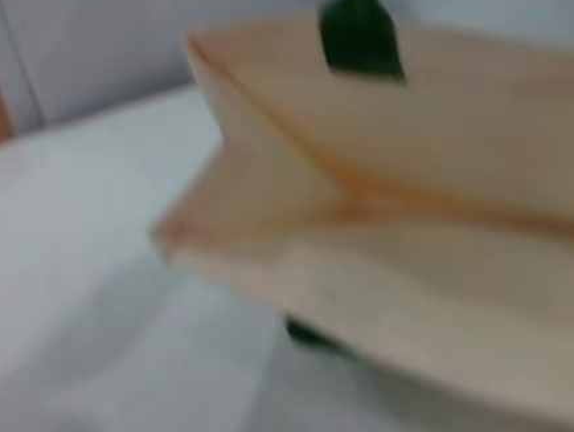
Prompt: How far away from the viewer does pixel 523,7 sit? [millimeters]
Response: 750 millimetres.

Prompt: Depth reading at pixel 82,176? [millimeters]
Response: 764 millimetres.

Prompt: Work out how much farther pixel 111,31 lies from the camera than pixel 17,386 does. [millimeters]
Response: 412 millimetres.

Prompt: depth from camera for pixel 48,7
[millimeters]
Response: 882 millimetres.

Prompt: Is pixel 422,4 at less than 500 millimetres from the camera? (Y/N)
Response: N.

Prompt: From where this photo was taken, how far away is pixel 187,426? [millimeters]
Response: 461 millimetres.

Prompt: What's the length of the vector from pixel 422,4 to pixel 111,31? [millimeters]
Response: 366 millimetres.

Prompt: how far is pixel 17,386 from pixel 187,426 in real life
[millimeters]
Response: 128 millimetres.

